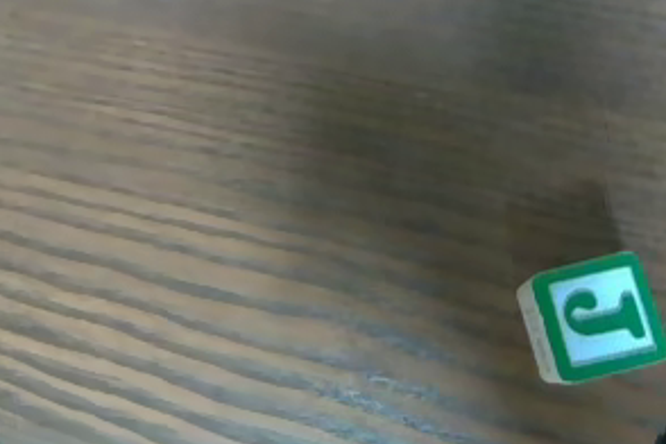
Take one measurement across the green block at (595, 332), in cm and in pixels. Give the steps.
Actual size ~ 2.9 cm
Edges: (578, 265), (607, 374)
Apparent size = sqrt((607 - 578)**2 + (374 - 265)**2) = 113 px
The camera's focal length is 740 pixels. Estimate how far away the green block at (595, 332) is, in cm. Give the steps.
Depth = focal length * actual size / apparent size = 740 * 2.9 / 113 = 19.0 cm
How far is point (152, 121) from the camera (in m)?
0.26
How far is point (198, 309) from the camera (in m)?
0.24
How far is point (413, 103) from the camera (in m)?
0.25
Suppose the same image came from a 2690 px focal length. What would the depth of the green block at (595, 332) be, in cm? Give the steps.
Depth = focal length * actual size / apparent size = 2690 * 2.9 / 113 = 69.0 cm
